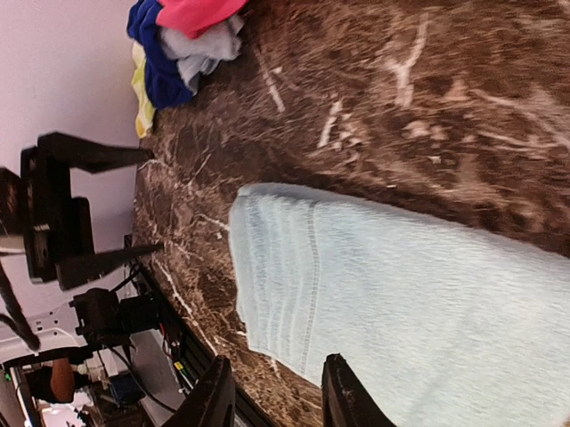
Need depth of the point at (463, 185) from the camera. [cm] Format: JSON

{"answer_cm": 15.6}

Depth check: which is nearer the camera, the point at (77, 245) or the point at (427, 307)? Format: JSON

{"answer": "point at (427, 307)"}

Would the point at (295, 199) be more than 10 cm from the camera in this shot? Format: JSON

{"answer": true}

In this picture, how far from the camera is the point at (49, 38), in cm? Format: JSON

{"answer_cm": 37.4}

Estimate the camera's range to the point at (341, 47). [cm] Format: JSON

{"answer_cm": 20.8}

